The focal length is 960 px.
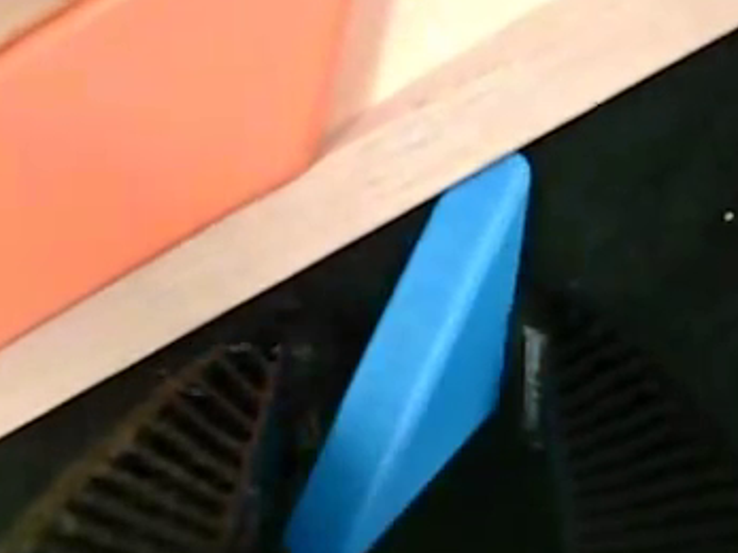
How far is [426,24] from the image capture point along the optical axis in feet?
0.326

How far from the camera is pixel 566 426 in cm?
10.2

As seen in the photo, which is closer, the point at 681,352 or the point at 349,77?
the point at 349,77

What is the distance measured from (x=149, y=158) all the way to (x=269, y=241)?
0.051 ft

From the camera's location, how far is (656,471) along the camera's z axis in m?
0.096

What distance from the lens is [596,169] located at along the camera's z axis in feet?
0.360

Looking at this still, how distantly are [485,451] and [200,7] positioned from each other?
70 mm

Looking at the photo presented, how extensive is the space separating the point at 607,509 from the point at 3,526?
82mm

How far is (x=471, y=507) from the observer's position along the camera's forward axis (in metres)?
0.134

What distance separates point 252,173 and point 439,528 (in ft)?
0.202

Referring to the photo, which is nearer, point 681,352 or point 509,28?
point 509,28

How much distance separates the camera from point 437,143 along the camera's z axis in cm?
10.2

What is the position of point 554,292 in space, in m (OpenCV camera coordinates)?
(0.022, 0.002, 0.117)

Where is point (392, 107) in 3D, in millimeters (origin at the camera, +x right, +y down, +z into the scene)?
(2, -18, 102)

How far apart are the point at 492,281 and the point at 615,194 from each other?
18mm

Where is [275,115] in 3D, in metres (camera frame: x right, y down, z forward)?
(-0.010, -0.016, 0.097)

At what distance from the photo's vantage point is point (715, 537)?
0.088 meters

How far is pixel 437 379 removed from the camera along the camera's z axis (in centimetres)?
11.1

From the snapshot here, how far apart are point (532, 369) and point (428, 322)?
0.044 feet

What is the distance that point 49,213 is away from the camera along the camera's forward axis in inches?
4.04
